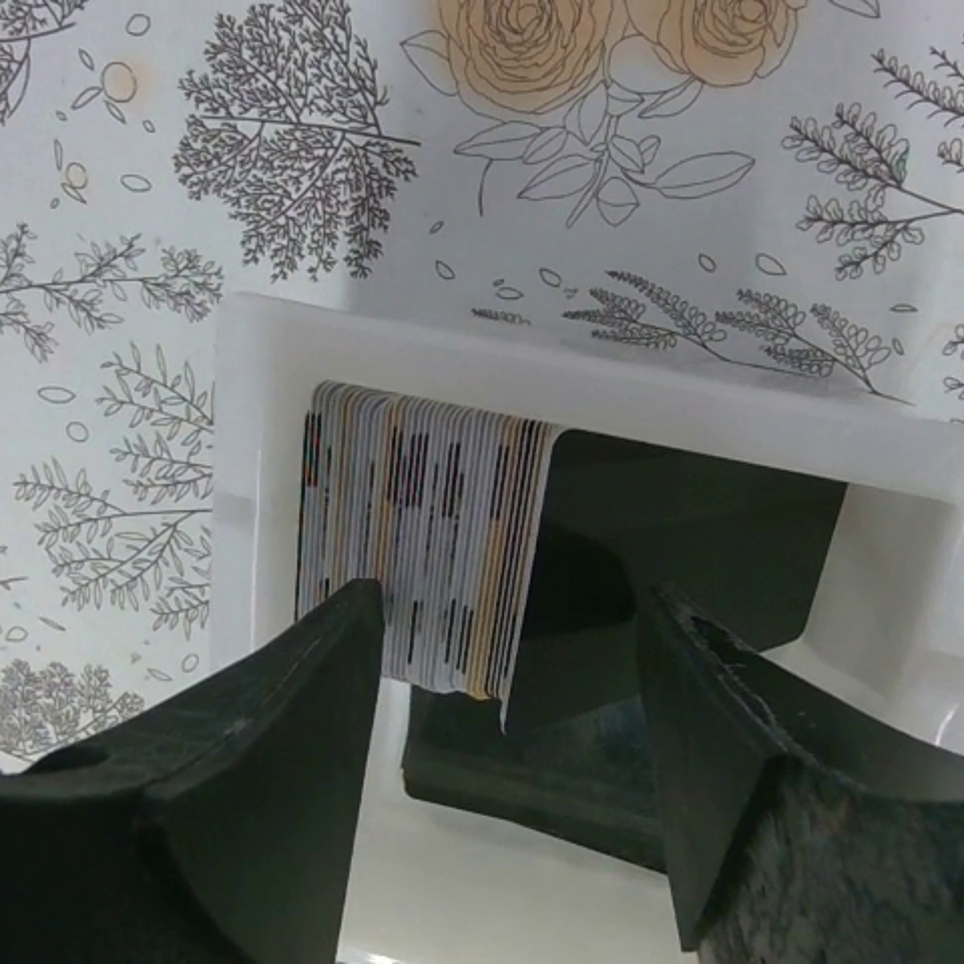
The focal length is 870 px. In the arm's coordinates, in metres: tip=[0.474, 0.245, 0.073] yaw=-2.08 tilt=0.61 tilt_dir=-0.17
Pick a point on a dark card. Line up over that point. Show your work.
Dark card: at (687, 553)
Going straight down, the gripper lands at: (507, 598)
Error right in the image ≈ 0.029 m
Error up in the image ≈ 0.004 m
Image right, in the arm's axes = (cos(yaw), sin(yaw)) = (cos(-2.08), sin(-2.08)) = (-0.487, -0.873)
Image up, in the arm's axes = (-sin(yaw), cos(yaw)) = (0.873, -0.487)
Move = error right × image right + error up × image up = 0.029 × (-0.487, -0.873) + 0.004 × (0.873, -0.487) = (-0.011, -0.027) m
Target = tip + move = (0.474, 0.245) + (-0.011, -0.027) = (0.463, 0.218) m
Length of the move = √((-0.011)² + (-0.027)²) = 0.029 m
Lined up already (within 0.02 m)? 0.029 ≥ 0.02, so no
